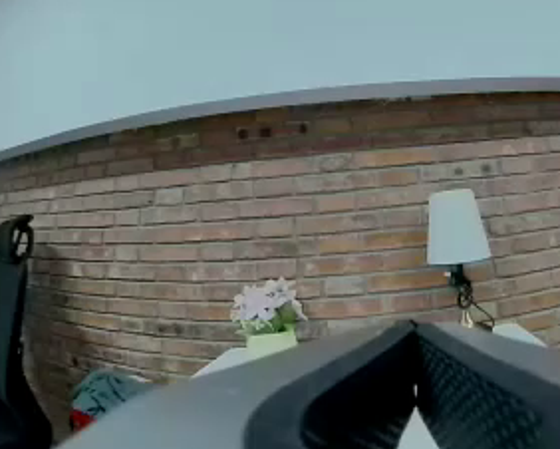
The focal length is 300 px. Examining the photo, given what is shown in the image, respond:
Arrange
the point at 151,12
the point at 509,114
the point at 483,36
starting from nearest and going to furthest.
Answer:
the point at 483,36 → the point at 509,114 → the point at 151,12

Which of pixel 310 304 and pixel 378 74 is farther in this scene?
pixel 310 304

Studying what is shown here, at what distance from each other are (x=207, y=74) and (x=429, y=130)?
675mm

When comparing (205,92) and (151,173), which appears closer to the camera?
(205,92)

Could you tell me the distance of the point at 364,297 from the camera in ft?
2.67

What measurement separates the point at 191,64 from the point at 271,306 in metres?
0.72

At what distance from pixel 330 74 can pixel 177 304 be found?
0.84 metres

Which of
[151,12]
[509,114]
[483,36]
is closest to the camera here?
[483,36]

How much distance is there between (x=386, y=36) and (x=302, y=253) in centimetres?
65.0

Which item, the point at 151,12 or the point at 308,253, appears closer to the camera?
the point at 308,253

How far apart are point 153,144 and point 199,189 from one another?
26.2cm

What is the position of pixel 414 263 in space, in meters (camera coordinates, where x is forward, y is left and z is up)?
(0.769, -0.356, -0.116)

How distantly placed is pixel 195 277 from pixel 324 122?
61.9 cm

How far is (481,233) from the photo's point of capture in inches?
23.39

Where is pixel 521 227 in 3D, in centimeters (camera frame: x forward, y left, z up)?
(66.0, -66.1, -3.2)

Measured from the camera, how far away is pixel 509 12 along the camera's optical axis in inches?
21.15

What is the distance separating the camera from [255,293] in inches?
31.19

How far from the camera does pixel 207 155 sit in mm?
998

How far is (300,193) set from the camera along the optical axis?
88.6cm

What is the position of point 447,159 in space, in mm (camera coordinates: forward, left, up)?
(740, -464, 179)

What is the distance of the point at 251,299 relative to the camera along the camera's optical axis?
0.77 m

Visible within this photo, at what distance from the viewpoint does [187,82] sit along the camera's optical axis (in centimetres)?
87.4

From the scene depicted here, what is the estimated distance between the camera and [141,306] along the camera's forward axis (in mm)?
1071
